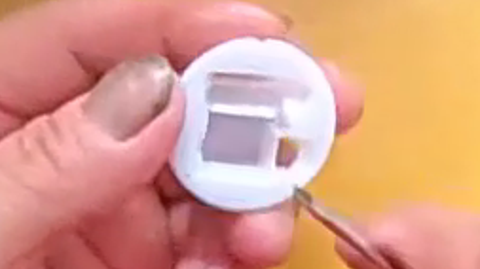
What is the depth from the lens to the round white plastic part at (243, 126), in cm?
21.9
